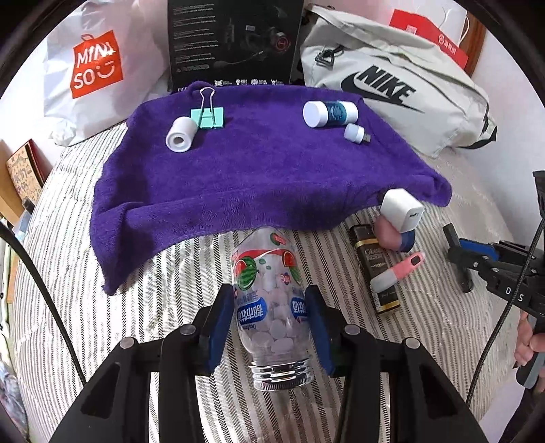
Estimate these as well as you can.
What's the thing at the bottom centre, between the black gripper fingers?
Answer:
a clear bottle with a colourful label
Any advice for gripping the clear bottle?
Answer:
Squeeze it gently around the middle so the thin plastic doesn't get crushed.
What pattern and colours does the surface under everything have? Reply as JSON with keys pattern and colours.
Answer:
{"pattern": "striped", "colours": ["white", "grey"]}
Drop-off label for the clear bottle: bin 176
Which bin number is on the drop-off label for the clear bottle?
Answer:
bin 176
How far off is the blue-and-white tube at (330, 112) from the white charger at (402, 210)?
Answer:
16.2cm
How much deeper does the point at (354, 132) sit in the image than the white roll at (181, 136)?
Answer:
4.2cm
